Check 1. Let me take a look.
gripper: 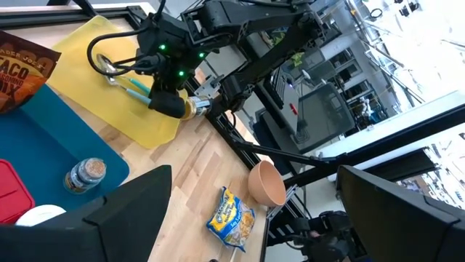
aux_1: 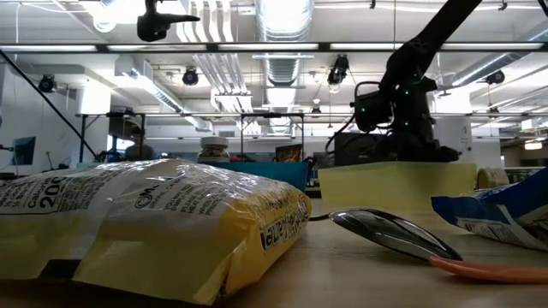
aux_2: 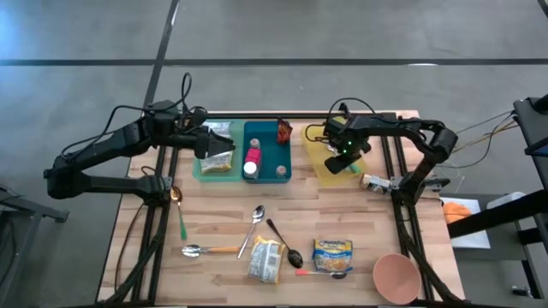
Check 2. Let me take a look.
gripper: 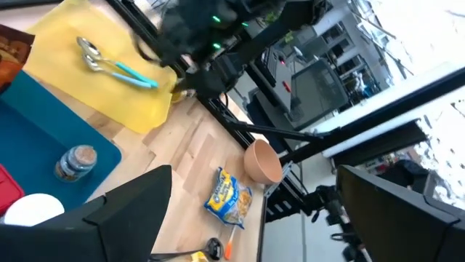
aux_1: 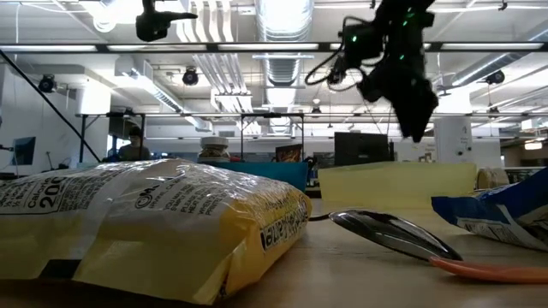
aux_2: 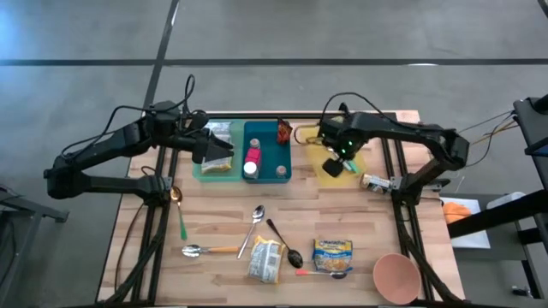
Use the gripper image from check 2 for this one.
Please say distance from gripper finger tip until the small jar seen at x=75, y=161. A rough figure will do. roughly 315 millimetres
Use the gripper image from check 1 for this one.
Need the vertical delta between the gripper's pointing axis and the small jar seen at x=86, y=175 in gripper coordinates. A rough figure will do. down: 113 millimetres
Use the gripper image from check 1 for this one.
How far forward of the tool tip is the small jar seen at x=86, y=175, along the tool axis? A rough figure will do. roughly 193 millimetres
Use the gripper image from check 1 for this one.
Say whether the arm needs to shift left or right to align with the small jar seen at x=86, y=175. left
